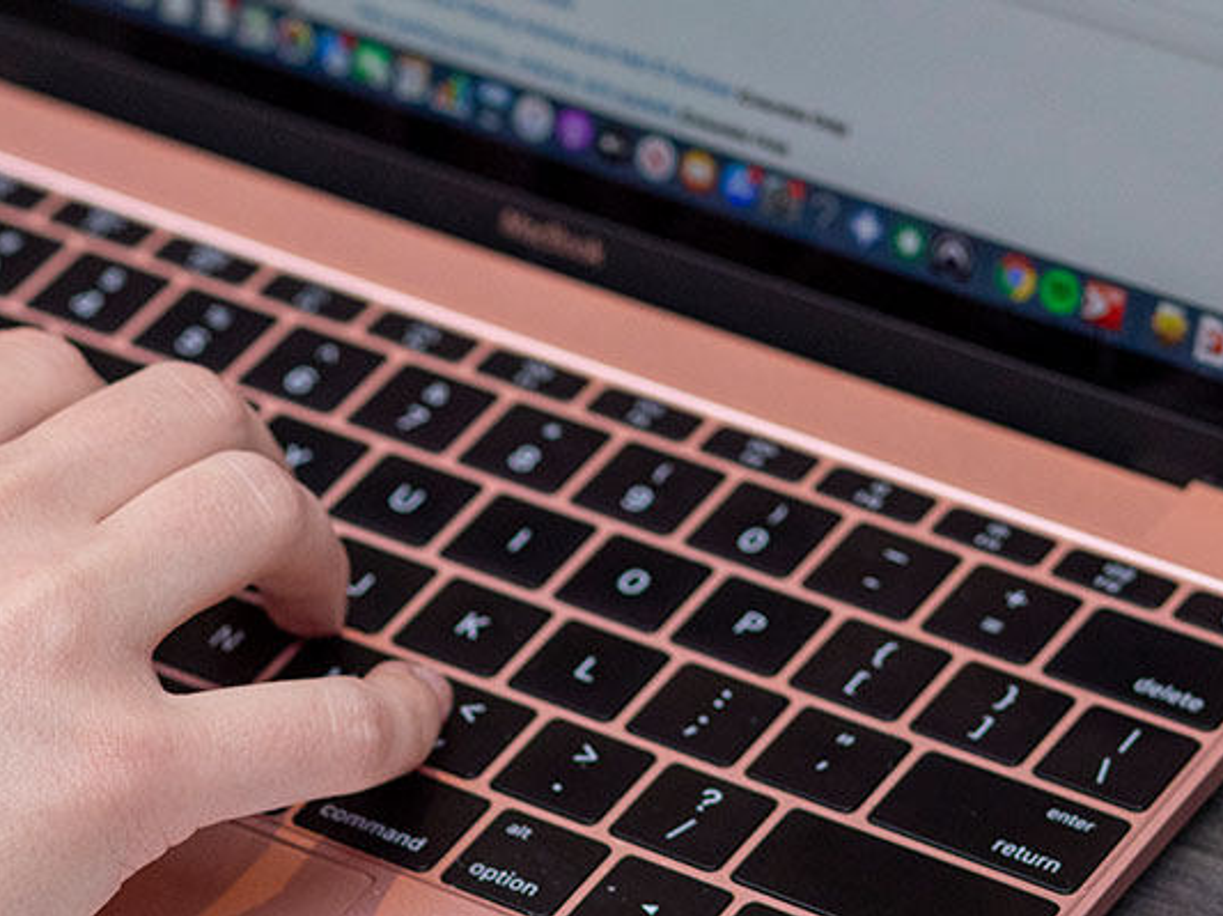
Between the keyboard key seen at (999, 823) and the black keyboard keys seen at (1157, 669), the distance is three centimetres.
